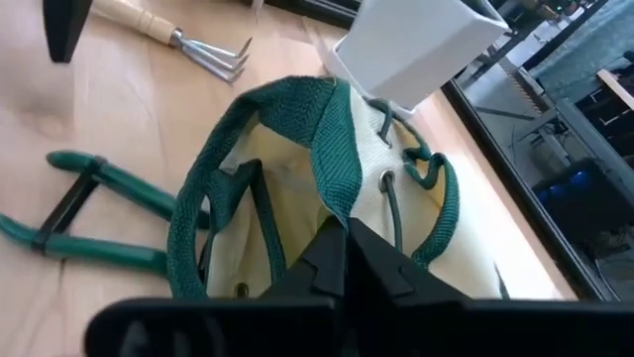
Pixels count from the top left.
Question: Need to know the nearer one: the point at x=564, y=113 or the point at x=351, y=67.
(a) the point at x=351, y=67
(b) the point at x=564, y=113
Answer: a

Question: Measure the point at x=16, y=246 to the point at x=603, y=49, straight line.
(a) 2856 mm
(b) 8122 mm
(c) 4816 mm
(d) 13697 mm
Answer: c

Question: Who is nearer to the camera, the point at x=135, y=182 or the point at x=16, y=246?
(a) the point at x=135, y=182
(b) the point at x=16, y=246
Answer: b

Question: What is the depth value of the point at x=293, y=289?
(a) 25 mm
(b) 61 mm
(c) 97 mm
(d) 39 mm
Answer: b

